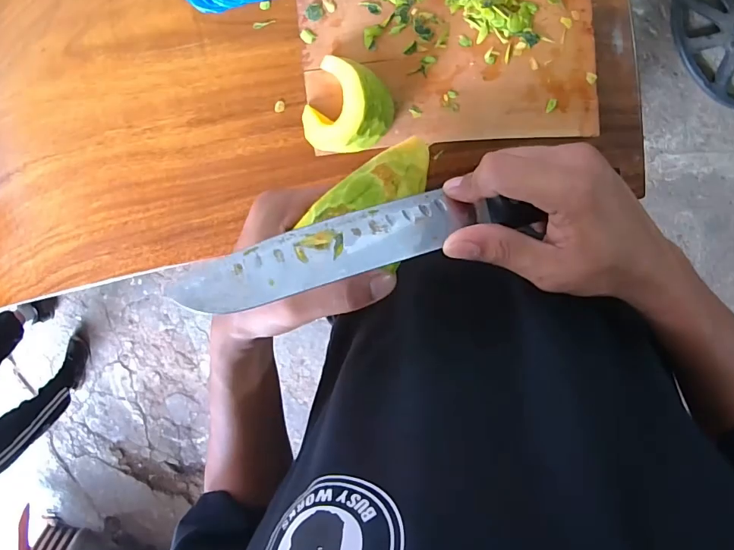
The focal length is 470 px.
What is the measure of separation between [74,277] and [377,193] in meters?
0.688

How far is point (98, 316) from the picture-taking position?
1.739 meters

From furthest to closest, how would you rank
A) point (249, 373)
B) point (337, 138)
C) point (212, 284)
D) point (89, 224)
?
point (89, 224)
point (337, 138)
point (249, 373)
point (212, 284)

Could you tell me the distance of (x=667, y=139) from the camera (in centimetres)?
120.3

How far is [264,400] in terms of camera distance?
0.337m

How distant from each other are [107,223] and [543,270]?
0.675 m

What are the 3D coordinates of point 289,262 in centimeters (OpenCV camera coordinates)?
(-3.8, -0.7, 22.8)

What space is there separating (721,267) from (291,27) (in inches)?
62.75

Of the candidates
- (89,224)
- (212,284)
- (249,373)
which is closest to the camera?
(212,284)

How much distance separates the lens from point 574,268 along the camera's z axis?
23.3 cm

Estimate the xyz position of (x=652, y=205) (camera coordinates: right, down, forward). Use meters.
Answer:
(0.898, -0.240, 1.276)

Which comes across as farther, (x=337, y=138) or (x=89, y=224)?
(x=89, y=224)

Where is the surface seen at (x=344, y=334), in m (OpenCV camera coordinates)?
(-0.017, 0.045, 0.352)

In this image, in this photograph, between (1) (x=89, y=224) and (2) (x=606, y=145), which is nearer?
(2) (x=606, y=145)

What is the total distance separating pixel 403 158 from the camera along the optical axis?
0.271 meters

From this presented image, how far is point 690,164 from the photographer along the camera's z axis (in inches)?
47.70

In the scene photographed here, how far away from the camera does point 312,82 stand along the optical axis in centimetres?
54.0

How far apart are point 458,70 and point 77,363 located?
2017 millimetres

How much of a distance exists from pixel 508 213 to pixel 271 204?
0.459 feet

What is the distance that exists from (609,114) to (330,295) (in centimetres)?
47.9

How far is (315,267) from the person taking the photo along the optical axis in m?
0.228

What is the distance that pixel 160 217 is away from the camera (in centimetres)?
65.1
